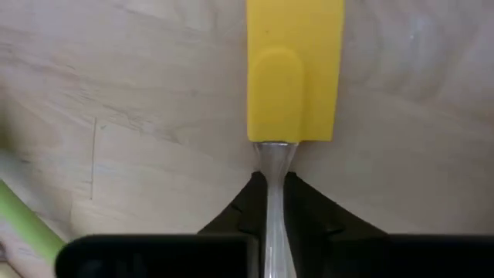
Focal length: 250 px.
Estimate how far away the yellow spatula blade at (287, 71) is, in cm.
7.8
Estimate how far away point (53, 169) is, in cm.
11.1
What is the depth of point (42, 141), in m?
0.105
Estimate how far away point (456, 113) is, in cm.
8.5
